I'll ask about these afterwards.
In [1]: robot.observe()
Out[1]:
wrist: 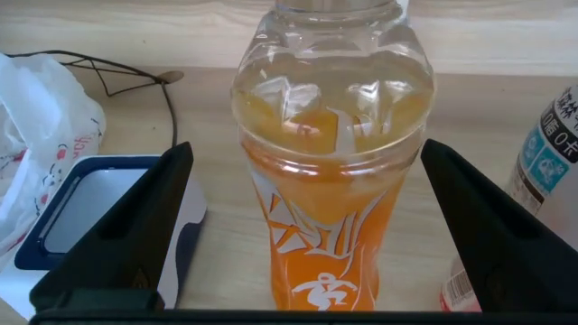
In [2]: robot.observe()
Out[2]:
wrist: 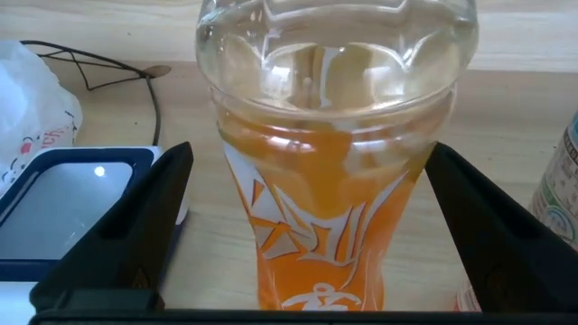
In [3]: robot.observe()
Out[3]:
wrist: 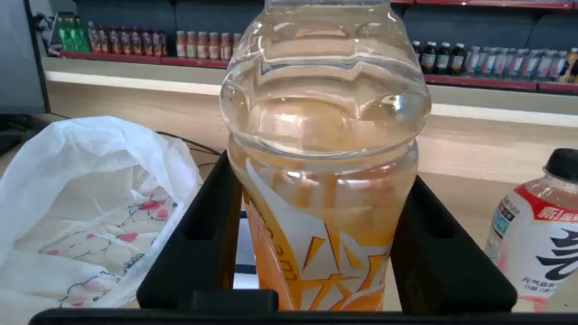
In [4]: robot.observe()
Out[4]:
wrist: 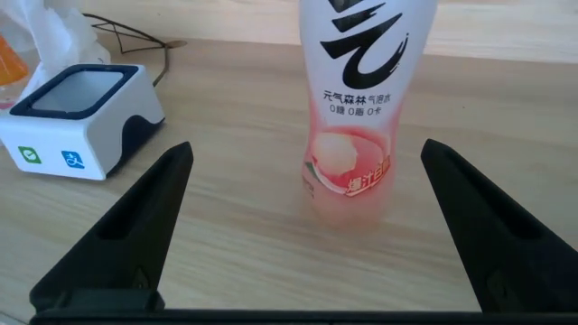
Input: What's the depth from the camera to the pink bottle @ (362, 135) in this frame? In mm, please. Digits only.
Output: 161
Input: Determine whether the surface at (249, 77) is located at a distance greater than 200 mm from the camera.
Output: yep
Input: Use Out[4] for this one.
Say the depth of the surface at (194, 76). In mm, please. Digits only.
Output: 455
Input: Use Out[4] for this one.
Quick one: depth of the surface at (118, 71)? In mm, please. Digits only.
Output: 308
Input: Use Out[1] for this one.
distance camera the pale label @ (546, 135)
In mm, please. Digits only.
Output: 104
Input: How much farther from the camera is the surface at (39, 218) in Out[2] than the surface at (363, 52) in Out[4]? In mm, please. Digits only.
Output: 51
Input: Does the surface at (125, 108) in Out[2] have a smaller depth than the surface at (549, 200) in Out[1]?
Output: nope
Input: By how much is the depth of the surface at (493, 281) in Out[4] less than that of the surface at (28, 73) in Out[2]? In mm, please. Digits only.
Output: 217
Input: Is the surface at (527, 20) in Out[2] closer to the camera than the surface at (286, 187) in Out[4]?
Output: nope
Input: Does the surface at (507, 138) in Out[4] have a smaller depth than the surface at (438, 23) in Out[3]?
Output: yep
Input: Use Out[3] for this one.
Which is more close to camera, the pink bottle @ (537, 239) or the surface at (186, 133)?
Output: pink bottle @ (537, 239)
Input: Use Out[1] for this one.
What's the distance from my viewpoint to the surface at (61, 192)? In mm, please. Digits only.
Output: 221
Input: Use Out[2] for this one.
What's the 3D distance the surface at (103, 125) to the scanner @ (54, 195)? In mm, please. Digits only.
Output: 207
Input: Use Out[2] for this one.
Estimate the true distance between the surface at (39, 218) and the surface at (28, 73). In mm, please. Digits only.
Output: 207
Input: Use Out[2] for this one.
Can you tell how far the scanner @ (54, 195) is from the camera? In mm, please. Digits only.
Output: 187
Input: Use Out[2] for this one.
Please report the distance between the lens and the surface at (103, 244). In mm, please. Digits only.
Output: 73
